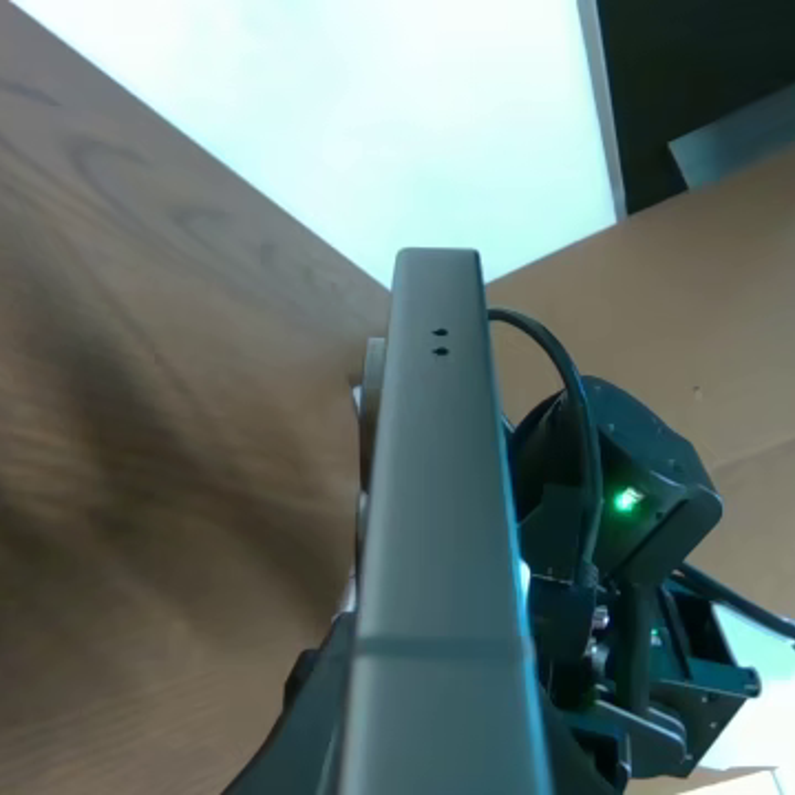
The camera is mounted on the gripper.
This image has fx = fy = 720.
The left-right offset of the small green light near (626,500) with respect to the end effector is 6.1 cm to the right.
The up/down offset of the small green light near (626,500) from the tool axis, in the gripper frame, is 6.3 cm down.
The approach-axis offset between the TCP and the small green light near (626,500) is 12.8 cm.
